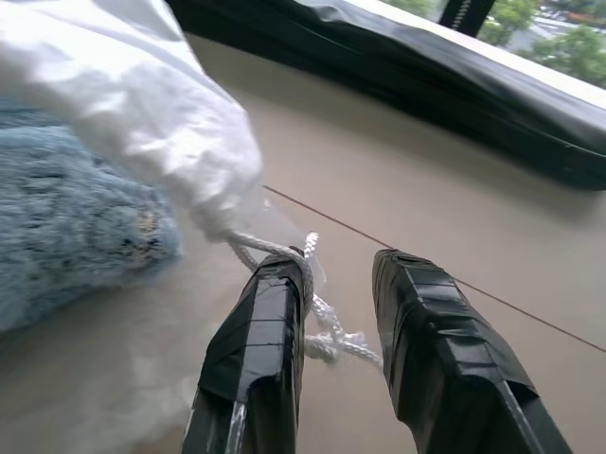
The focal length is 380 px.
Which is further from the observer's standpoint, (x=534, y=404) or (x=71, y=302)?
(x=71, y=302)

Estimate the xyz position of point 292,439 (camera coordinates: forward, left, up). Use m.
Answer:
(0.063, 0.001, -0.036)

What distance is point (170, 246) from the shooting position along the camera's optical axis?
10.9 cm

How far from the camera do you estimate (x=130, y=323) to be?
0.413ft

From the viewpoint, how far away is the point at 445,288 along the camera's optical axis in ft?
0.231

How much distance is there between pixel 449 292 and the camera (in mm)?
69

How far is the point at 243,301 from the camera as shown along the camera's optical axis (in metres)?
0.070

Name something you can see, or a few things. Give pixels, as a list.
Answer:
- white cord (326,322)

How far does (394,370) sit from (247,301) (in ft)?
0.105

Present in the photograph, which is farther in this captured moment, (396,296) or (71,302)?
(71,302)

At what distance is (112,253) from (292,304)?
63mm

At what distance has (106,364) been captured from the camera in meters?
0.117

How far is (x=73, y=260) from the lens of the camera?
100 mm

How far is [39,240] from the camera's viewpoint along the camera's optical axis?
0.313 feet

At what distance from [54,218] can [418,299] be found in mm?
91

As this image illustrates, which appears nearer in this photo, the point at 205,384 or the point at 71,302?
the point at 205,384

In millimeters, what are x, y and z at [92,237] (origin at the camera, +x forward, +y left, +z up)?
(101, 56, -3)

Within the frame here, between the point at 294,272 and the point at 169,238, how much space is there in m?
0.046
